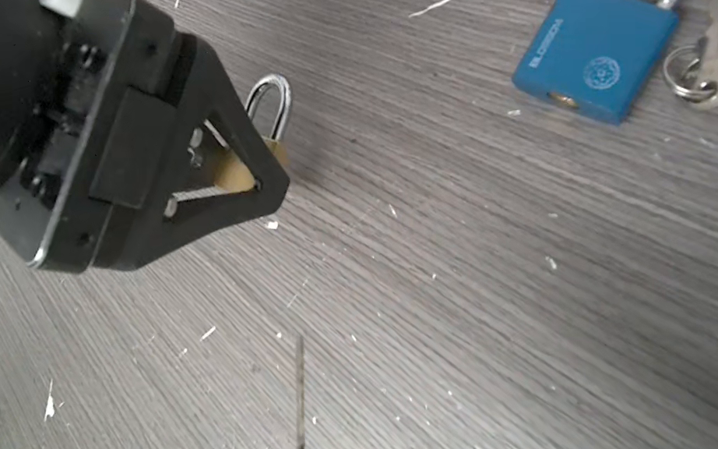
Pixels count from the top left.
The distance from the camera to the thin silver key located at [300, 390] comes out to 8 inches.
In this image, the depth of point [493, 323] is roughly 7 inches.
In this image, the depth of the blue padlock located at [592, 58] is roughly 7 inches.
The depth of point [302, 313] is 9 inches.
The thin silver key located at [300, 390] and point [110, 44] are 6 inches apart.
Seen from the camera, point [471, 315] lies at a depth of 7 inches.
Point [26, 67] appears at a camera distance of 5 inches.
